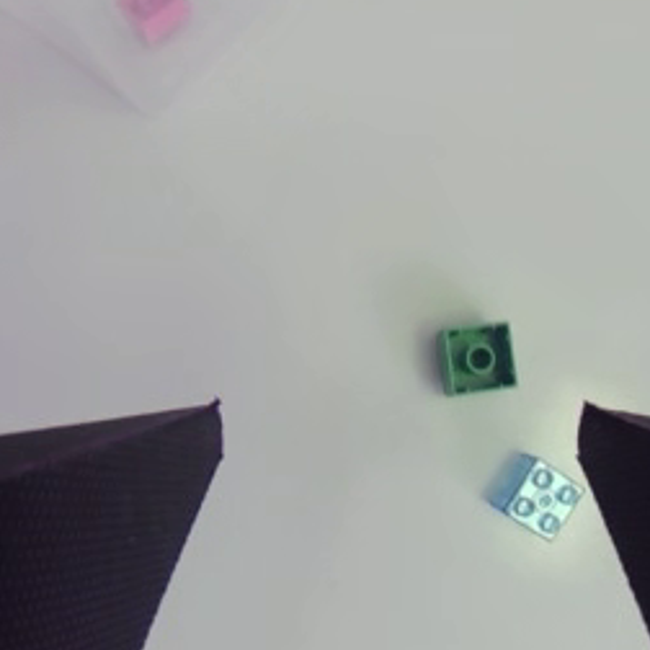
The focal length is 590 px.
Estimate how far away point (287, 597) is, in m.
0.252
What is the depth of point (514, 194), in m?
0.309
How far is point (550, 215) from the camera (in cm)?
30.9
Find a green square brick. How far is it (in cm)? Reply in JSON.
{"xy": [473, 349], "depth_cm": 26.7}
